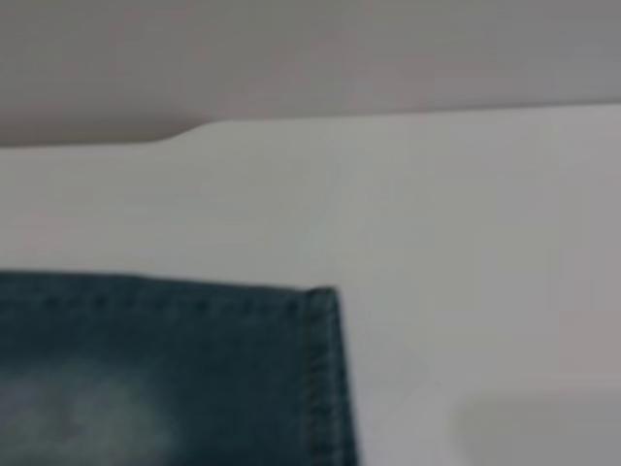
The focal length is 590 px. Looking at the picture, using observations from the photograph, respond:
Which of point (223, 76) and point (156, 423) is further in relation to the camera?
point (223, 76)

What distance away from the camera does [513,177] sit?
41.4cm

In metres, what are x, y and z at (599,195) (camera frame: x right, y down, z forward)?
(0.191, -0.026, 0.401)

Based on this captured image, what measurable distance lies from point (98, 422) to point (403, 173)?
0.253 metres

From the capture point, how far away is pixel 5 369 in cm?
32.4

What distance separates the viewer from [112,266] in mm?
378

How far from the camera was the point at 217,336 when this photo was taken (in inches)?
13.24

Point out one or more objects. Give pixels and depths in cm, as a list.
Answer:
- leg hem [320, 369]: 32.2 cm

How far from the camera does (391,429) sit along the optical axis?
1.004 ft

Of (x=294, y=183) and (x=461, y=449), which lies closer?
(x=461, y=449)

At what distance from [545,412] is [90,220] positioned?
1.006 ft

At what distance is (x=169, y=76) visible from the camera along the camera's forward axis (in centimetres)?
42.0

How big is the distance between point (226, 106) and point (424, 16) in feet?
0.523

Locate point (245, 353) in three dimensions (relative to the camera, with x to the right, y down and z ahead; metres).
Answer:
(-0.040, 0.067, 0.329)

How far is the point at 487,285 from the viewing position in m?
0.357

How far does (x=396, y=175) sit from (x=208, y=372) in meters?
0.193

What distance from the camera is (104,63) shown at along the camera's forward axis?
15.98 inches
